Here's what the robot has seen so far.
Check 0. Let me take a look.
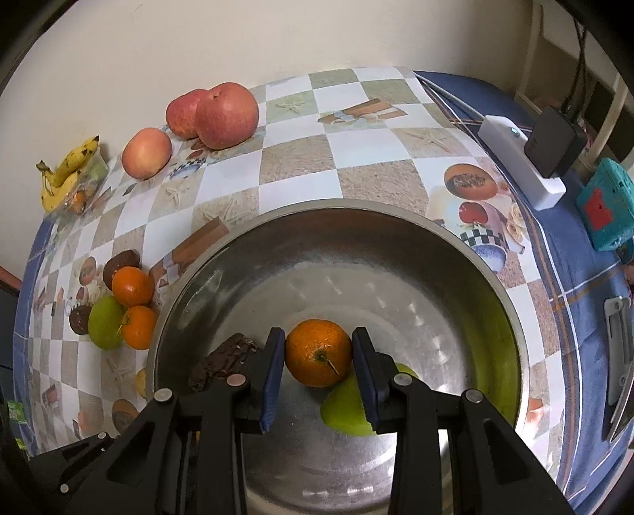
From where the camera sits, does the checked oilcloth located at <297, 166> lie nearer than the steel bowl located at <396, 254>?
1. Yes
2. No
2. No

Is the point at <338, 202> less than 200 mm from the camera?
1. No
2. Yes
2. Yes

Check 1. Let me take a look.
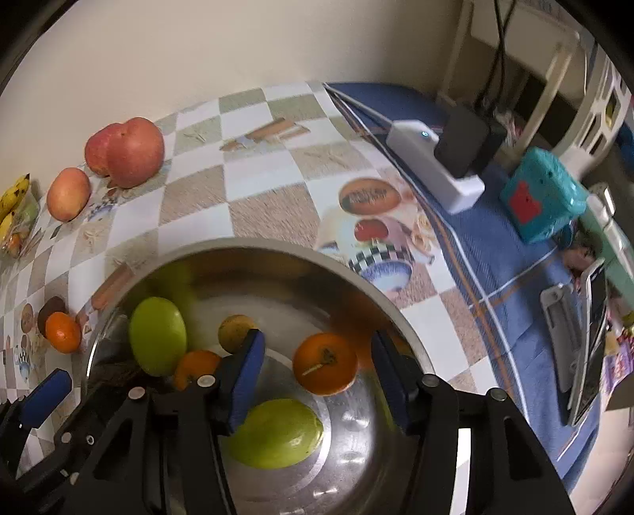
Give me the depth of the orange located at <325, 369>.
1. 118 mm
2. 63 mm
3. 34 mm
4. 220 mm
1. 118 mm

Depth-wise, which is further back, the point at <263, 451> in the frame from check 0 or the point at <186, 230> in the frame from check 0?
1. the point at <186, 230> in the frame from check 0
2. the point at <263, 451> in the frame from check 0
1. the point at <186, 230> in the frame from check 0

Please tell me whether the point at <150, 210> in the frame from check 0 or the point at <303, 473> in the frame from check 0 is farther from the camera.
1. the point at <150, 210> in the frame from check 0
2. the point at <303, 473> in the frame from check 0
1. the point at <150, 210> in the frame from check 0

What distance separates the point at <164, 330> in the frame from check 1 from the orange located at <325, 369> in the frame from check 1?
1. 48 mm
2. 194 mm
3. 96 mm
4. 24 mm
3. 96 mm

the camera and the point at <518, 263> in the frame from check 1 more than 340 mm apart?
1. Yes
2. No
2. No

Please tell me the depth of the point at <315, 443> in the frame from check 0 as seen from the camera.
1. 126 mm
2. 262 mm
1. 126 mm

